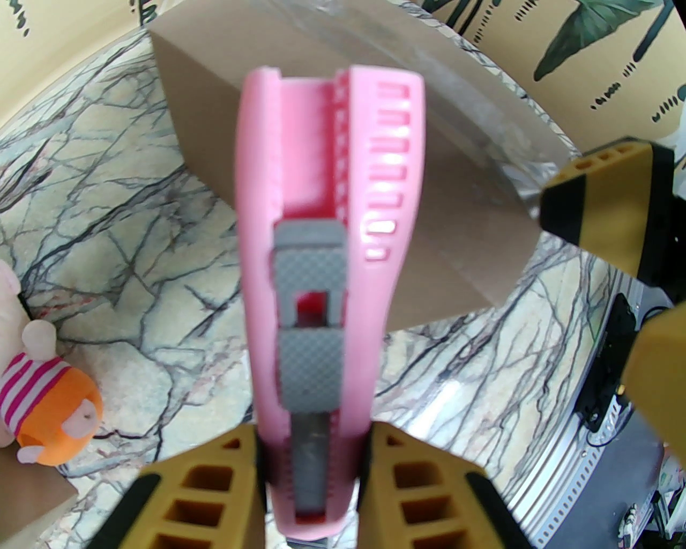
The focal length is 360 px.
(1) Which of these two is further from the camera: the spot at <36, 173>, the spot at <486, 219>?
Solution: spot at <36, 173>
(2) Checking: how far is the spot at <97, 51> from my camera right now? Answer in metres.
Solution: 0.343
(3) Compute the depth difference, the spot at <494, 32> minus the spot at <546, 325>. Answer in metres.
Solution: 0.120
